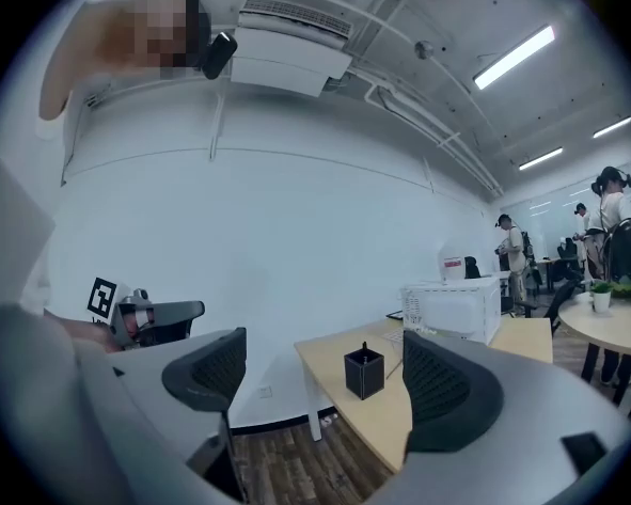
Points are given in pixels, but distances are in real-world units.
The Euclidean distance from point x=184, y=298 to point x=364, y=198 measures 1577 mm.
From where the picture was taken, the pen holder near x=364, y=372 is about 360 mm away.
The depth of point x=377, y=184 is 1493 mm.
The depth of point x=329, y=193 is 1267 mm.
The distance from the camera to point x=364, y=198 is 1394 mm.
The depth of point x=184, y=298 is 800 mm.
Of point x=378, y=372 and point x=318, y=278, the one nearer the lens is point x=378, y=372.
